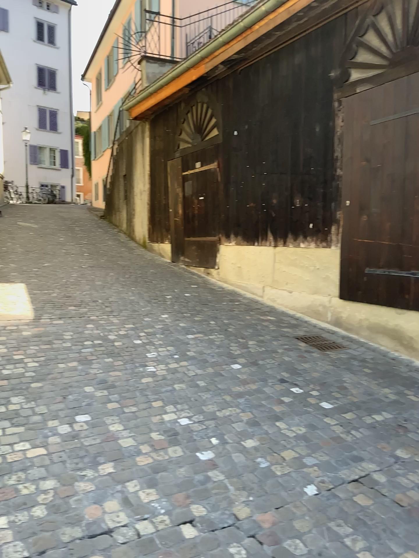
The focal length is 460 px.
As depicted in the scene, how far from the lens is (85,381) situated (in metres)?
3.65

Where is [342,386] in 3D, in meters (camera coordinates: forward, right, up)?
(3.97, 1.13, -0.93)

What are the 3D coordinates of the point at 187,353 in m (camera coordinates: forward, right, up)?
(4.45, -0.22, -0.73)

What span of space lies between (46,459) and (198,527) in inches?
38.8

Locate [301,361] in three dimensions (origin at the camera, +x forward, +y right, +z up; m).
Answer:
(4.47, 0.87, -0.81)

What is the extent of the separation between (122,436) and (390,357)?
308 cm

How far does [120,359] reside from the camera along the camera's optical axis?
4.14m

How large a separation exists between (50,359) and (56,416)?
1.01 meters

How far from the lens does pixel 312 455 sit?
2857 mm

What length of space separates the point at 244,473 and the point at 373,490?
710 millimetres

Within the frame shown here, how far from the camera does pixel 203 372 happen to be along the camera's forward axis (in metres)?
4.02

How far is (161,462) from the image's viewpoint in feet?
8.78

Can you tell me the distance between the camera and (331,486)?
101 inches

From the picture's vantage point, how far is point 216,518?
2.24 meters

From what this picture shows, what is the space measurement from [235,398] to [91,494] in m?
1.47

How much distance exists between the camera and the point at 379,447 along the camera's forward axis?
3018mm

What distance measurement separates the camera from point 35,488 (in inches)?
93.4
